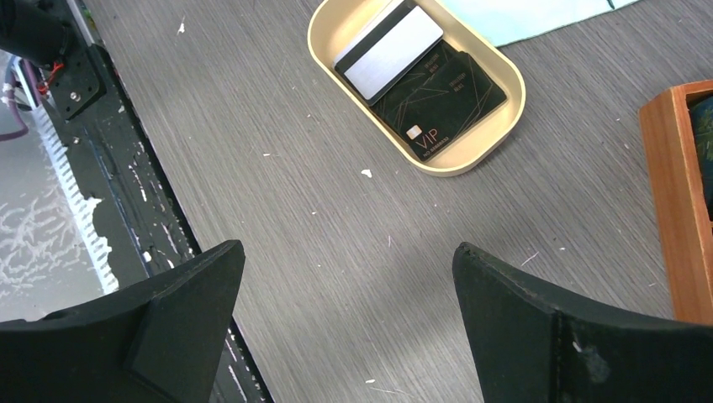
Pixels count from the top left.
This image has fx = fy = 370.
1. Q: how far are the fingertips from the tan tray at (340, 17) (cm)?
The separation between the fingertips and the tan tray at (340, 17) measures 26.4 centimeters.
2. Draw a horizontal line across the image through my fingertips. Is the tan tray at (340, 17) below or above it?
In the image, the tan tray at (340, 17) is above the fingertips.
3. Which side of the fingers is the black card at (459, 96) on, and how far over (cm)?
The side offset from the fingertips to the black card at (459, 96) works out to 9.3 centimeters right.
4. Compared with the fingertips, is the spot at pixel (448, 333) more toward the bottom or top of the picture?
The spot at pixel (448, 333) is nearer the bottom of the picture than the fingertips.
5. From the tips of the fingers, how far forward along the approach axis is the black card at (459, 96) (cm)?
Along the gripper's pointing direction, the black card at (459, 96) lies ahead of the fingertips by 18.0 centimeters.
